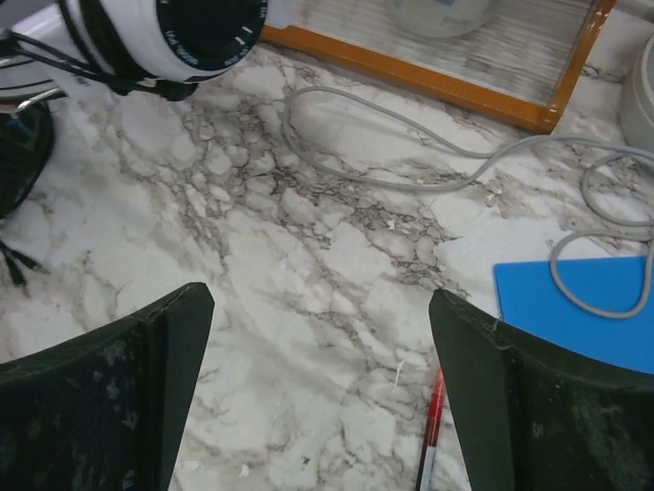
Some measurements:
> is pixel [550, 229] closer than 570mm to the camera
yes
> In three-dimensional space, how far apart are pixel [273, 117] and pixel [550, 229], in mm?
269mm
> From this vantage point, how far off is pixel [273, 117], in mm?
390mm
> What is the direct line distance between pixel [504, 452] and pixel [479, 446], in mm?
16mm
